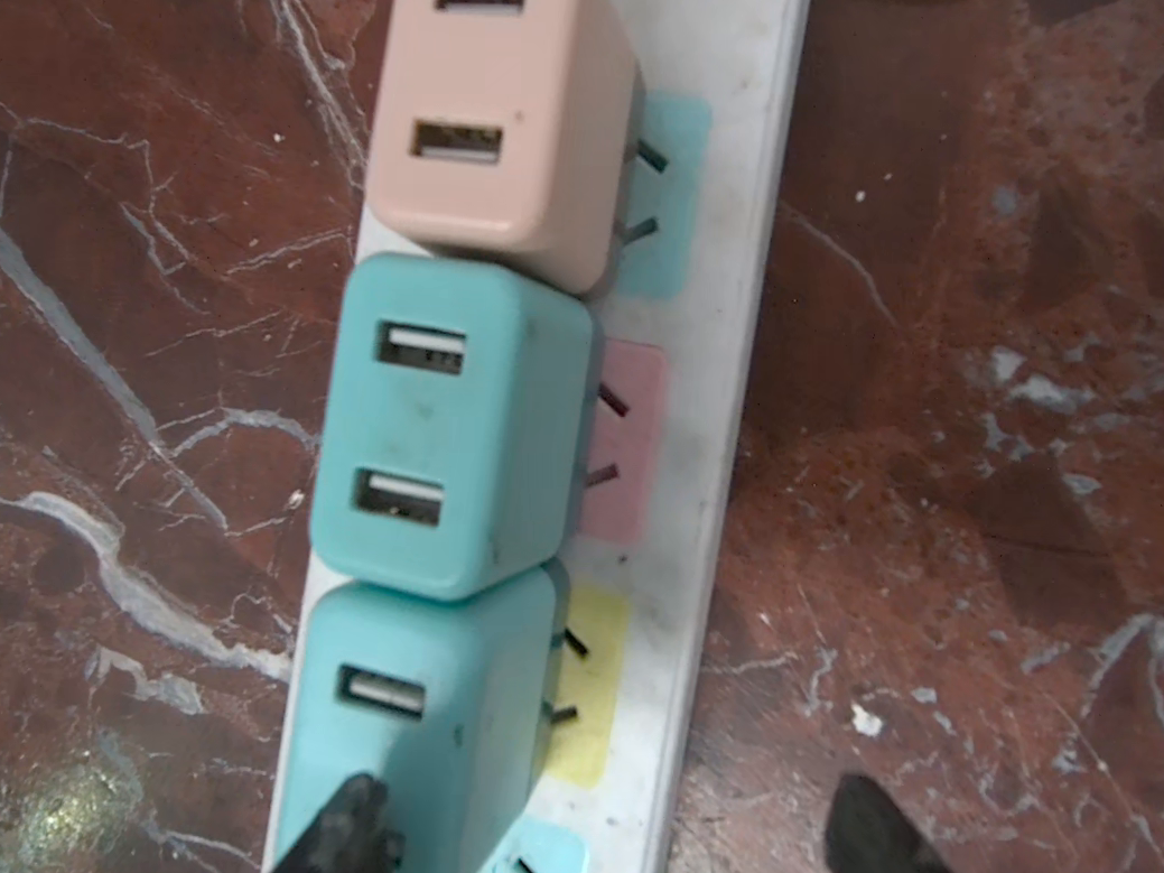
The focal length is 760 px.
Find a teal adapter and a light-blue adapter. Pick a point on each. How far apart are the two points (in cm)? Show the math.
Teal adapter: at (450, 420), depth ≈ 9.6 cm
Light-blue adapter: at (439, 723), depth ≈ 9.7 cm
Offset in the image plane ≈ 3.6 cm
Depth offset = 9.7 − 9.6 = 0.1 cm
Straight-line distance = √(offset in the image plane² + depth offset²) = √(3.6² + 0.1²) = 3.6 cm
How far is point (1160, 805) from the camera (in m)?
0.144
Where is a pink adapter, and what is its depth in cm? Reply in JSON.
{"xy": [495, 84], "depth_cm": 9.6}
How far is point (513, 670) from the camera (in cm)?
11.2
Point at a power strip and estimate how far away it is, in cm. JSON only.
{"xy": [727, 284], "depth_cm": 13.4}
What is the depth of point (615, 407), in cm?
13.8
